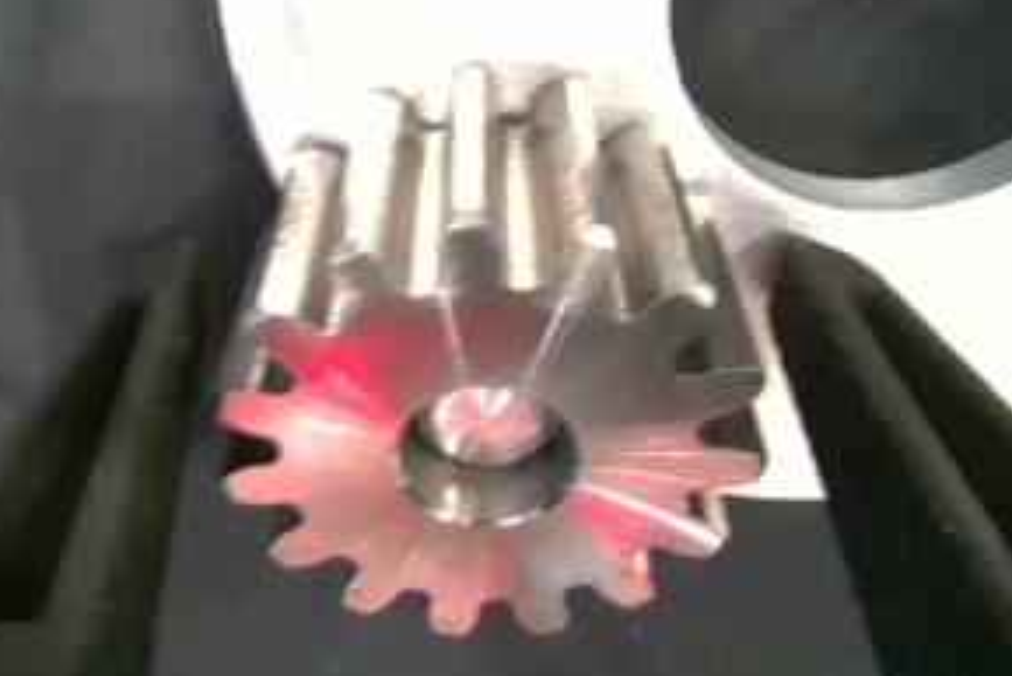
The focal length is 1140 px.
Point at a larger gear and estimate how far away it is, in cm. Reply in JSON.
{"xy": [513, 380], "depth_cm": 9.6}
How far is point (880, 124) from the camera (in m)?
0.122
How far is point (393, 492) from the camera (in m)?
0.105
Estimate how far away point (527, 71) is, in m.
0.116
